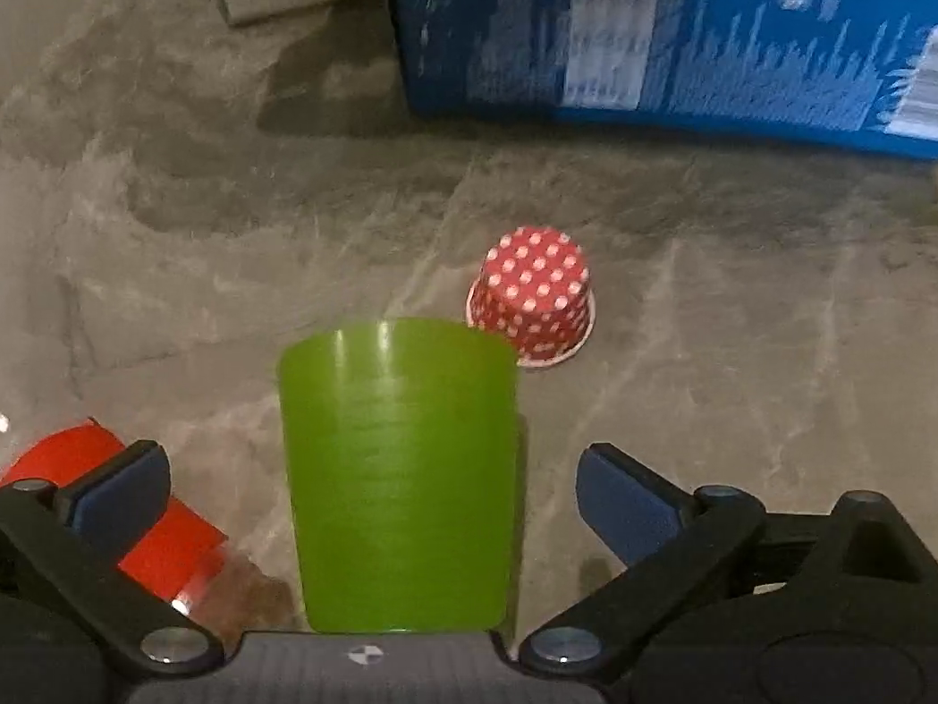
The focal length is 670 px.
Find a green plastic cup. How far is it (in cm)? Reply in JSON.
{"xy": [400, 414], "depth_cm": 16.5}
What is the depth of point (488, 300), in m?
0.232
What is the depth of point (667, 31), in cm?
25.0
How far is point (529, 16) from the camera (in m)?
0.259
